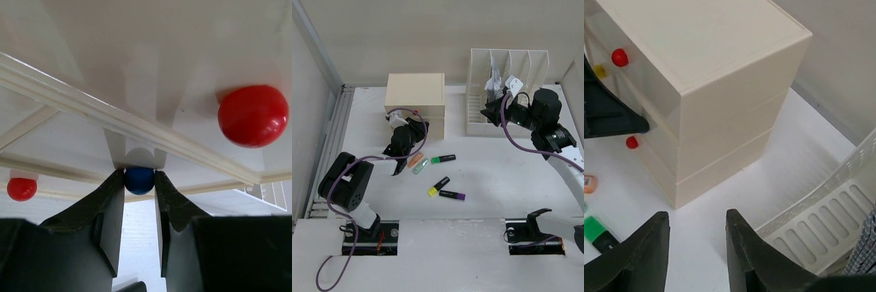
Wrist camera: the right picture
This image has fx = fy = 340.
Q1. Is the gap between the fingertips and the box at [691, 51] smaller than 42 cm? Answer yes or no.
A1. yes

